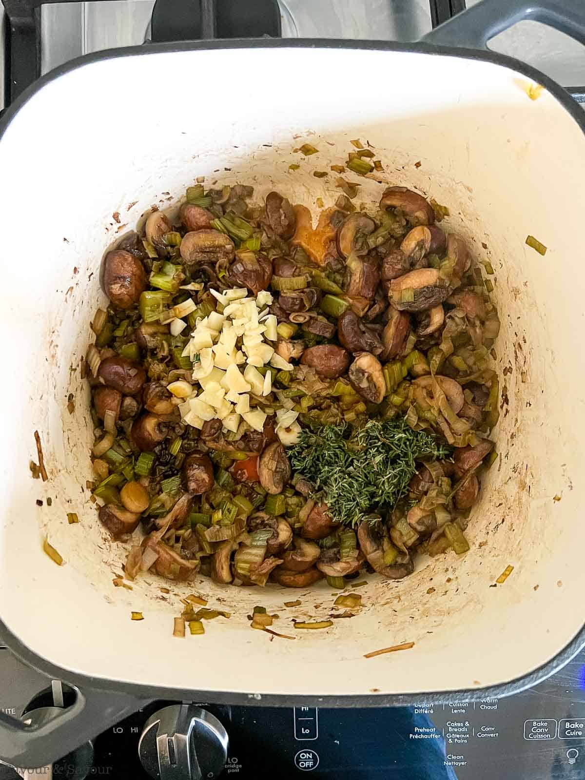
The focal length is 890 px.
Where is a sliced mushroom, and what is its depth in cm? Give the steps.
Location: (378, 555)
Edge pixels: (357, 530), (405, 576)
Size in the image = sqrt((405 - 357)^2 + (576 - 530)^2) = 66 px
Actual size: about 3.3 cm
Depth = focal length * actual size / size in the image = 890 * 3.3 / 66 = 44.5 cm
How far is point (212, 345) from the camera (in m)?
0.458
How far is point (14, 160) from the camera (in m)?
0.390
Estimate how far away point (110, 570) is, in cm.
43.0
